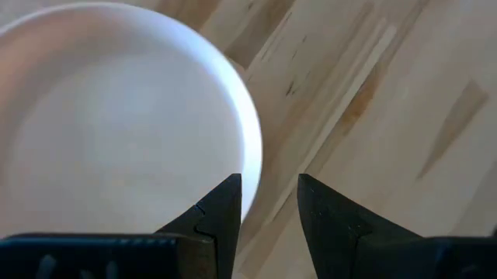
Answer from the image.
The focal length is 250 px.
To line up with the plate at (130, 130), the gripper must shift left.
In the gripper's forward direction, the gap from the tips to the plate measures 7 centimeters.
